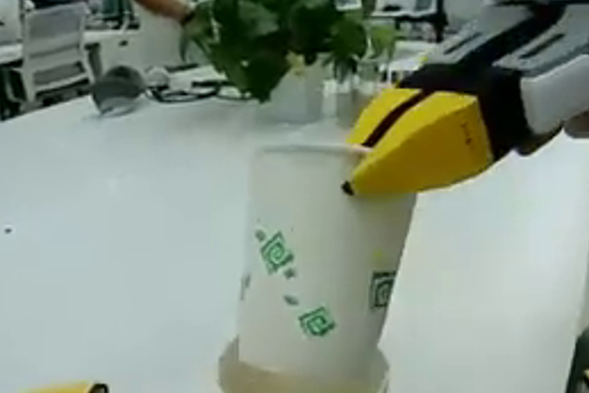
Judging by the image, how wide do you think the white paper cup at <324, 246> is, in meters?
around 0.056 m

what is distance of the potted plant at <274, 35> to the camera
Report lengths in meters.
around 0.785 m

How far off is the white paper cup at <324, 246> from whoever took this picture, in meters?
around 0.164 m

